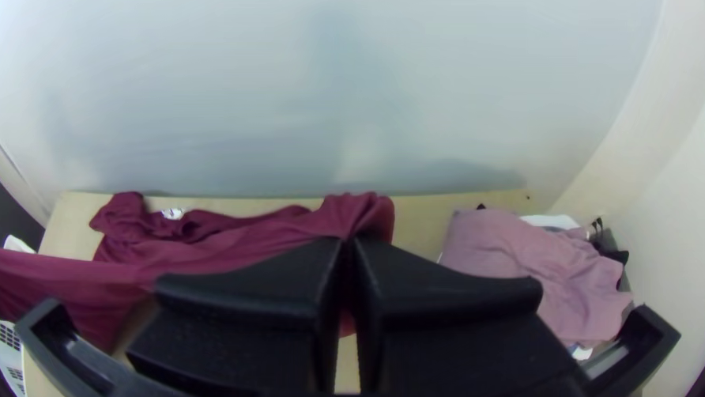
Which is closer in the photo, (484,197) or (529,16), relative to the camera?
(529,16)

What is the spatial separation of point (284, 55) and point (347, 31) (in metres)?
0.083

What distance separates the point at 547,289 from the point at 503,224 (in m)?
0.093

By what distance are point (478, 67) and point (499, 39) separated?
5.3cm

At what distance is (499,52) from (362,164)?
0.288m

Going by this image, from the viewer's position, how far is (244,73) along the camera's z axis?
0.987 feet

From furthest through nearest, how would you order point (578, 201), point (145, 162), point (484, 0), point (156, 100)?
1. point (578, 201)
2. point (145, 162)
3. point (156, 100)
4. point (484, 0)

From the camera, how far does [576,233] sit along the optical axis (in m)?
0.272

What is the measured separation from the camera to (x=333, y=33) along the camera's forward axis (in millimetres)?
271

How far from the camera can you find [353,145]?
0.426m

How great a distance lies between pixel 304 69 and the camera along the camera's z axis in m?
0.309

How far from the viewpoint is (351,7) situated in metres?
0.246

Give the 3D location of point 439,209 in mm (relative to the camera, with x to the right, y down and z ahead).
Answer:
(143, 19, 431)

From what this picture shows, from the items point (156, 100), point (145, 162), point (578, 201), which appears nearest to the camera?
point (156, 100)

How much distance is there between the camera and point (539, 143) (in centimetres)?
45.3

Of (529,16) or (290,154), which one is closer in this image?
(529,16)

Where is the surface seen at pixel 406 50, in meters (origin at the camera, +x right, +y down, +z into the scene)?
(0.068, -0.182, 0.295)

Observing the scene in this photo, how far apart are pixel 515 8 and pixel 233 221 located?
1.680 feet

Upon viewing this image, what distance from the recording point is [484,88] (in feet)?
1.136

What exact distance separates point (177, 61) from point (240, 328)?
36.7cm

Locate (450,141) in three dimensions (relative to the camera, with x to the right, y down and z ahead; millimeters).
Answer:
(167, -93, 434)

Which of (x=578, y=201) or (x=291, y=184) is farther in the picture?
(x=578, y=201)

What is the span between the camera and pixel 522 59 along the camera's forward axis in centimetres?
30.2
